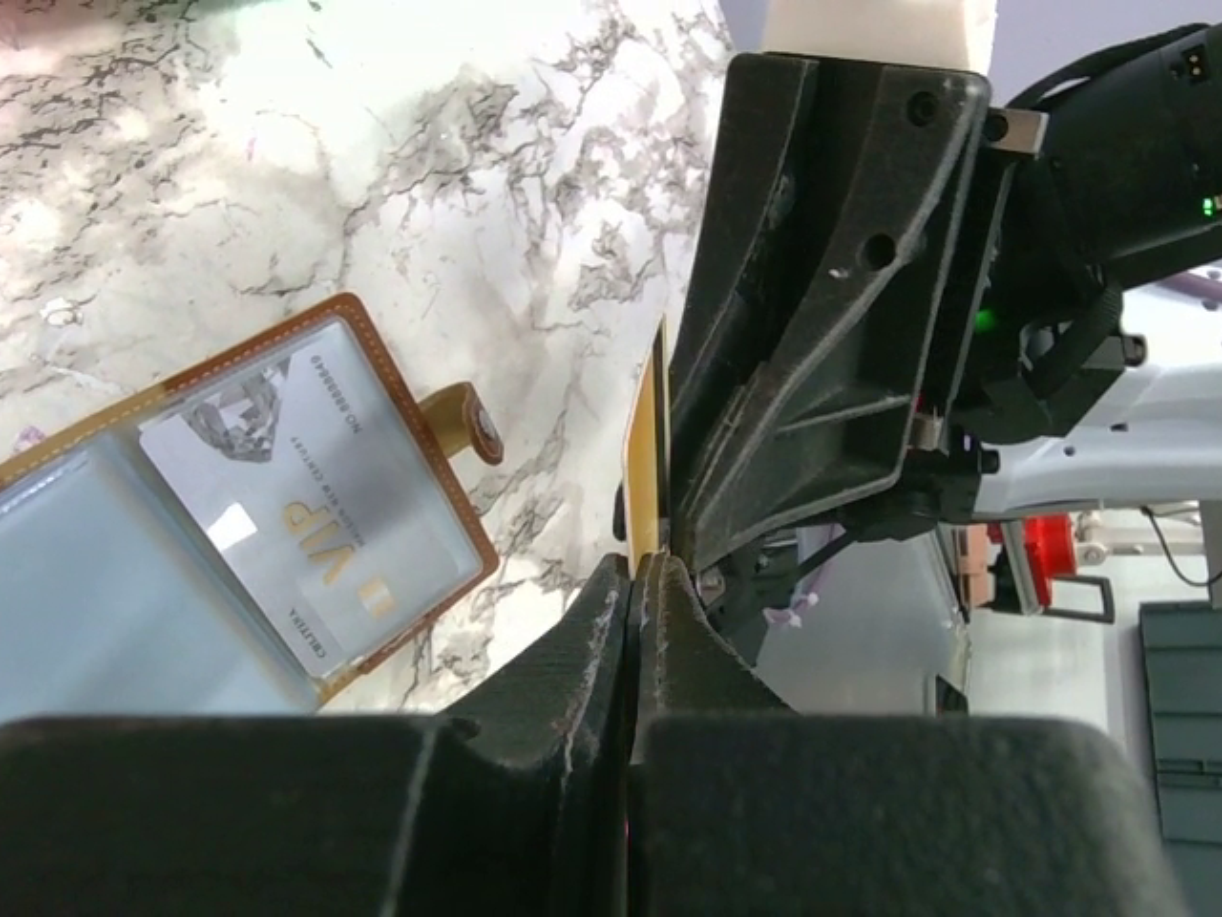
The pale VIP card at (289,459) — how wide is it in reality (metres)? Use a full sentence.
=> A gripper closing on the pale VIP card at (289,459) needs an opening of about 0.062 m.
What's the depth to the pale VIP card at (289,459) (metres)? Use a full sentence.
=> The pale VIP card at (289,459) is at a depth of 0.231 m.
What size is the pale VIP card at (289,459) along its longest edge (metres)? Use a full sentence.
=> The estimated length of the pale VIP card at (289,459) is 0.090 m.
